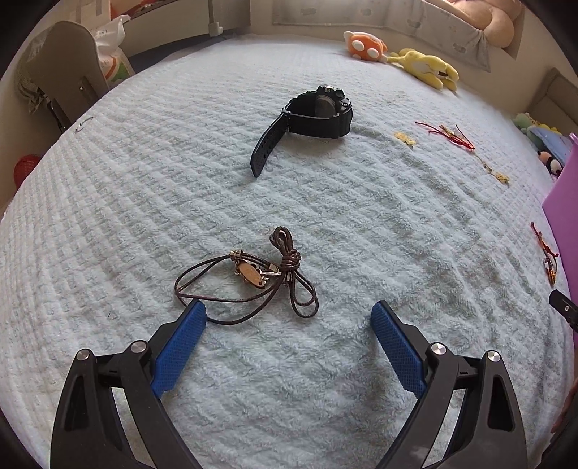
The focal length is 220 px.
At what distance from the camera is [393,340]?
85 mm

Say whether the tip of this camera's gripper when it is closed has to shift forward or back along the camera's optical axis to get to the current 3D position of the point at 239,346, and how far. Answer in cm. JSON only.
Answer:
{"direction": "back", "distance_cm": 2.8}

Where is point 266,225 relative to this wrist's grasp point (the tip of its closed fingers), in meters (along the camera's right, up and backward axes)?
(-0.015, 0.045, -0.014)

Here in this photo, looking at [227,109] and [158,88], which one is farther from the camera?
[158,88]

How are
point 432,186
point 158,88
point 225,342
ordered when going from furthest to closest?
point 158,88 > point 432,186 > point 225,342

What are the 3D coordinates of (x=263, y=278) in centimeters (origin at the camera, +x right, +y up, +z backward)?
(-1.5, -2.0, -12.1)

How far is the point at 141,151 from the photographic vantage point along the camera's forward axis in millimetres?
190

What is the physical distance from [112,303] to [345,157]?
0.221m

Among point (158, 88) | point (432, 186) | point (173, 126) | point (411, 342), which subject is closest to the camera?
point (411, 342)

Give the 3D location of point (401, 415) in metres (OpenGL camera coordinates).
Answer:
(0.062, -0.096, -0.082)

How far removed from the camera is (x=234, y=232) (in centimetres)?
14.0

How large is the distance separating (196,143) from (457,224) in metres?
0.257

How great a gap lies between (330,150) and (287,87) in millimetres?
175

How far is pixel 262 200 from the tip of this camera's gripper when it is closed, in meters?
0.071

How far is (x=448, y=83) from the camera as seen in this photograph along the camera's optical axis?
18.47 inches

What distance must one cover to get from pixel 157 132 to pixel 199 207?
154mm

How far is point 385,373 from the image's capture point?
0.315 ft

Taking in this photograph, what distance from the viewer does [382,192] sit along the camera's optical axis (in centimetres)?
16.7

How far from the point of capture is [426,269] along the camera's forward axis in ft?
0.428

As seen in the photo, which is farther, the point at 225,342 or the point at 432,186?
the point at 432,186

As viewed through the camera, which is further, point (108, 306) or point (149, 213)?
point (149, 213)

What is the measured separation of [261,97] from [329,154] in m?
0.152

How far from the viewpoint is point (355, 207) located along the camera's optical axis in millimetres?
156

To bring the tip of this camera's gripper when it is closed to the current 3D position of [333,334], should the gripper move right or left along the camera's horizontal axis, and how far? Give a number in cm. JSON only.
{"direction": "right", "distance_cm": 2.3}

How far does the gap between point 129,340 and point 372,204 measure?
192 millimetres

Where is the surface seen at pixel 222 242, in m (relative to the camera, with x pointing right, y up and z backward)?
(-0.042, -0.001, -0.136)

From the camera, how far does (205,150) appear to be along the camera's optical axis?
187 mm
